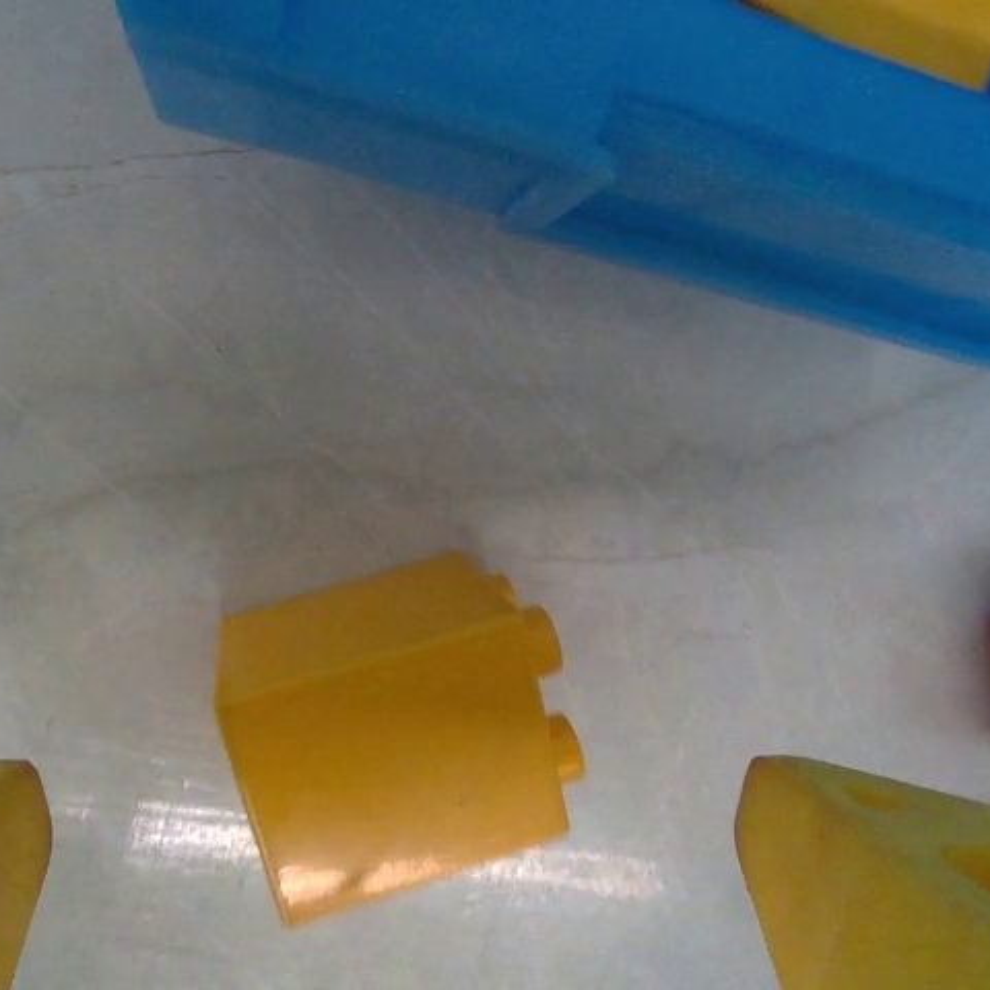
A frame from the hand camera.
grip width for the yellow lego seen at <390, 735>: 1.5 in
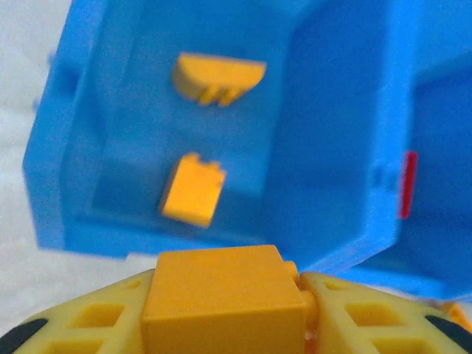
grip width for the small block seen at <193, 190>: 1.3 in
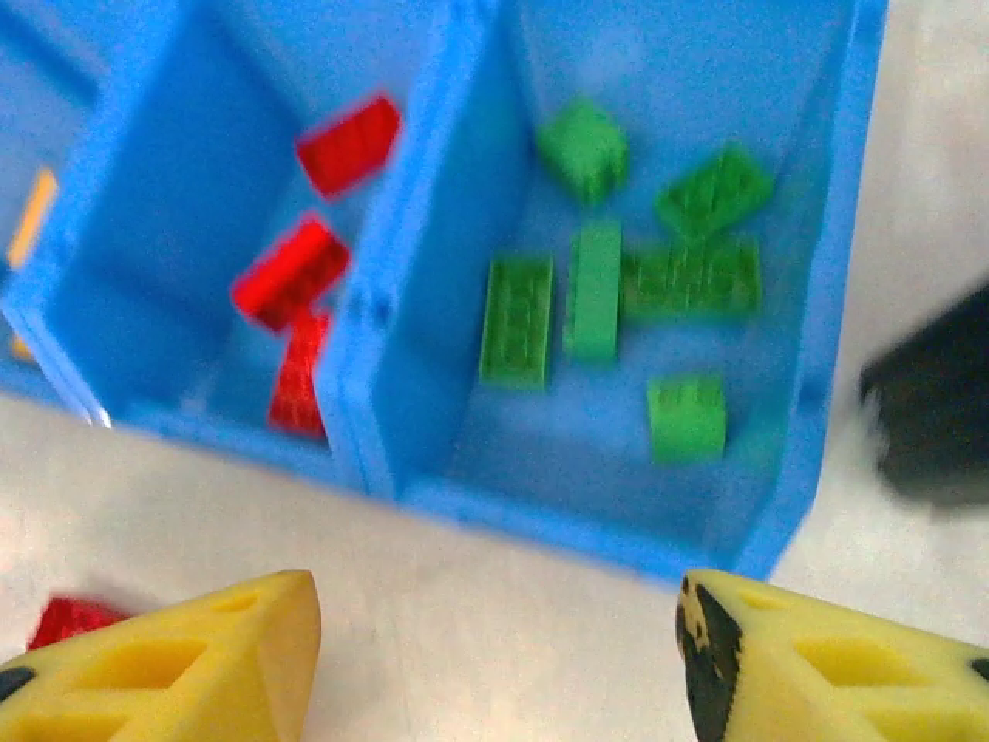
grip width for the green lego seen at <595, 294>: 0.9 in
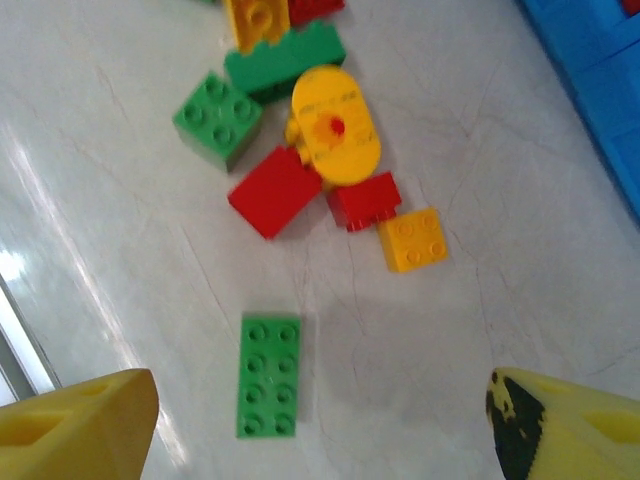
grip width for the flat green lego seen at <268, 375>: 1.2 in
